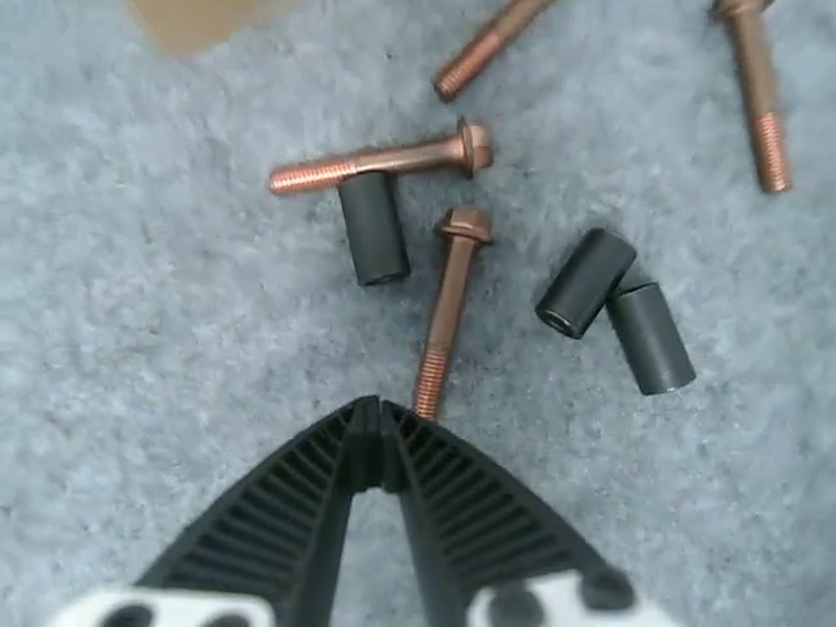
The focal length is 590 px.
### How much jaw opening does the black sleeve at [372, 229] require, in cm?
1.6 cm

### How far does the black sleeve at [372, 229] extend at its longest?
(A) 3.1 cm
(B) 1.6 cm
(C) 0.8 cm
A

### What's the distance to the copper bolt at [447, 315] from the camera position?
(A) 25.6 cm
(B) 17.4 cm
B

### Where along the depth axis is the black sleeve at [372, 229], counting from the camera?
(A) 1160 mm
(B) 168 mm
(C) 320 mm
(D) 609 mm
B

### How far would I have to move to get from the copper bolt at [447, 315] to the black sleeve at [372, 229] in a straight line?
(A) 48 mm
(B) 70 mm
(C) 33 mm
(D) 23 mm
C

